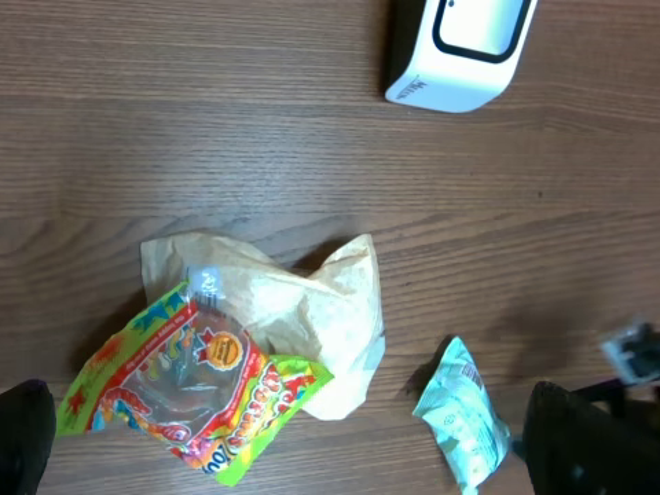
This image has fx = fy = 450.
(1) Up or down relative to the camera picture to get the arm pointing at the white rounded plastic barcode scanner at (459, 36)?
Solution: up
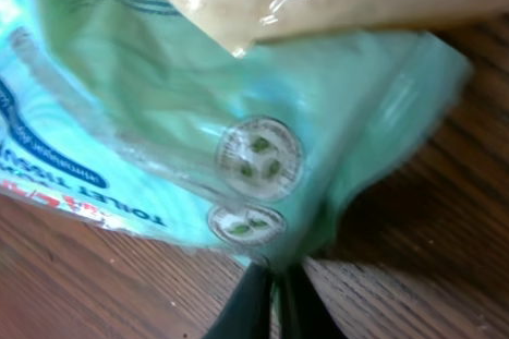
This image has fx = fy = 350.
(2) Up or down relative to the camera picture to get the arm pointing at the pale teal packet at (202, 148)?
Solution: up
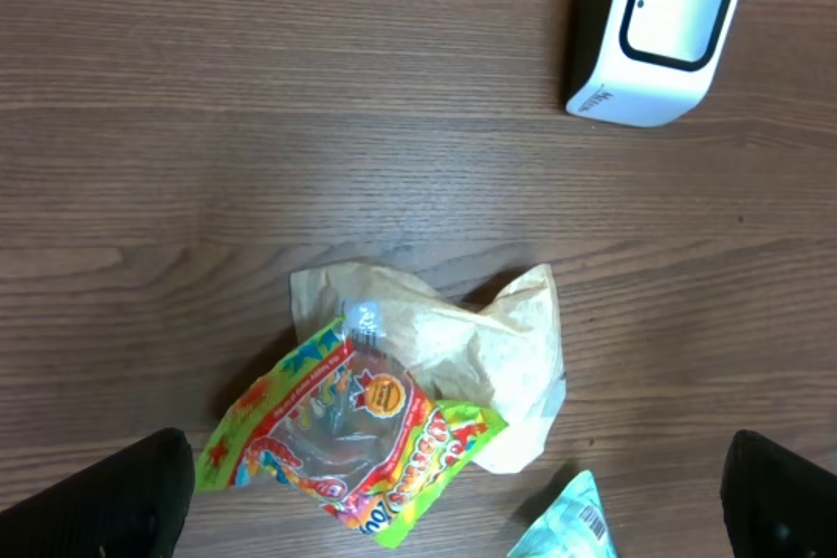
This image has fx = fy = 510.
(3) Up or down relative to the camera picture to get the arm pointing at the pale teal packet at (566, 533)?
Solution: down
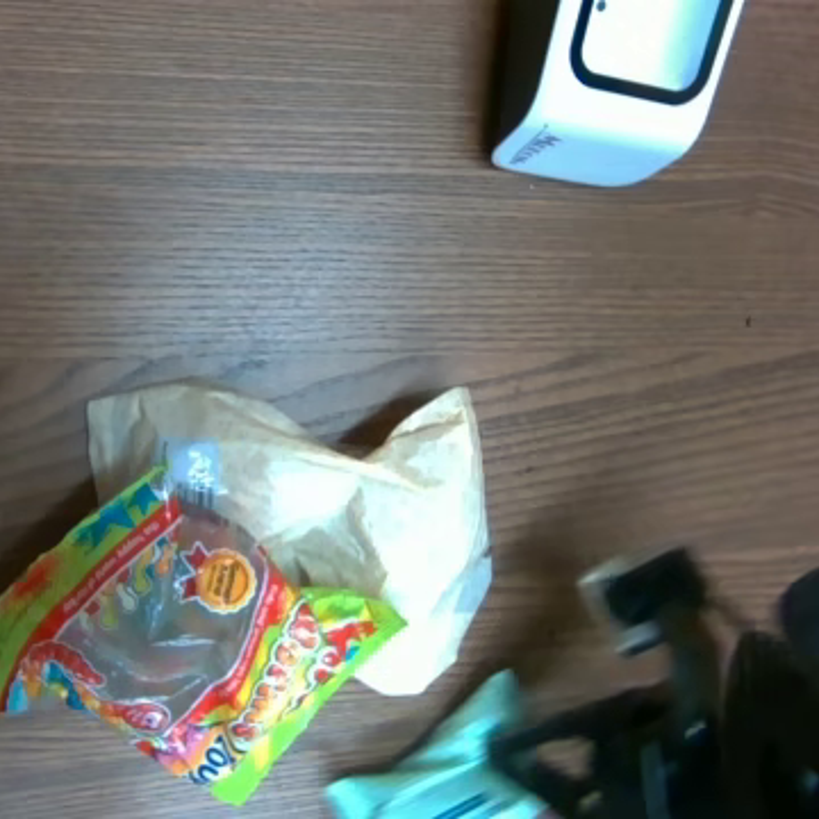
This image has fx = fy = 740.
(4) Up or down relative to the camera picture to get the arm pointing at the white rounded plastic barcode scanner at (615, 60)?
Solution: up
